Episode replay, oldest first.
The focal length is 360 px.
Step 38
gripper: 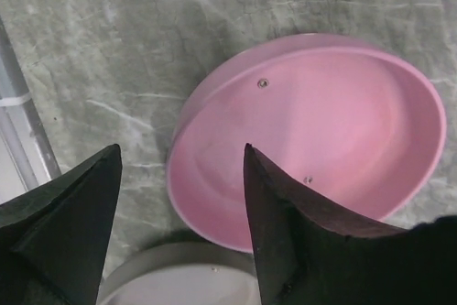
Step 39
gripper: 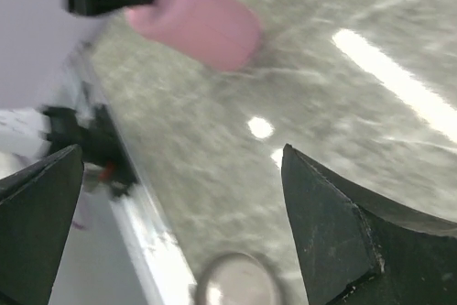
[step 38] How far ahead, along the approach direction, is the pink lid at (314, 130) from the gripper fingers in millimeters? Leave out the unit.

19

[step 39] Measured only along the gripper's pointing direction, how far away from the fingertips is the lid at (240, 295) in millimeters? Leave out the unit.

28

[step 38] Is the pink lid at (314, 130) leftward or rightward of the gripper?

right

